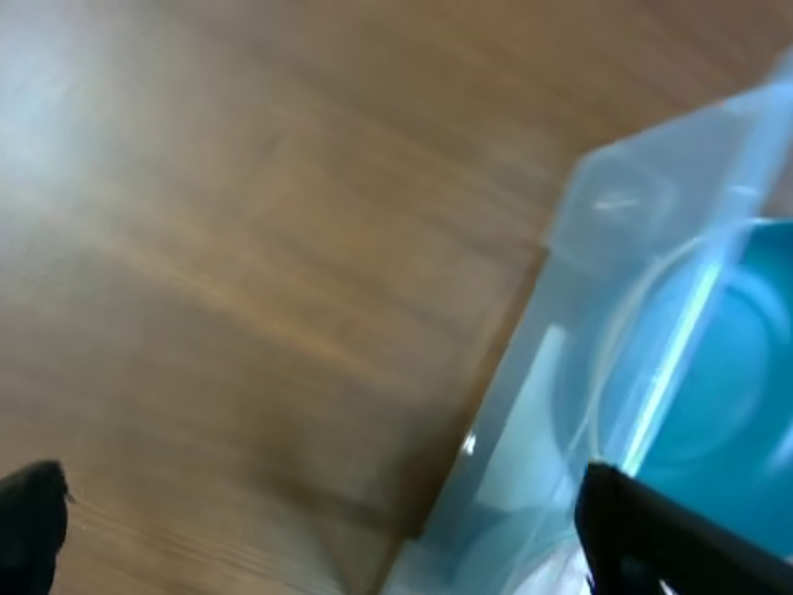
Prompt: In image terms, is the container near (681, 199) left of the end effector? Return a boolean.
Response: False

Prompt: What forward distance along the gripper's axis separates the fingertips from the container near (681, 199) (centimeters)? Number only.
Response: 15.5

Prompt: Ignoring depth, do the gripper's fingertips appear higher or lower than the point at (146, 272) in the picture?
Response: Lower

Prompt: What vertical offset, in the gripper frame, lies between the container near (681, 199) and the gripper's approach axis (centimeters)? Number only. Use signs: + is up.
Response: 1.0

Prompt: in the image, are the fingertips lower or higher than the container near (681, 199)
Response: Lower

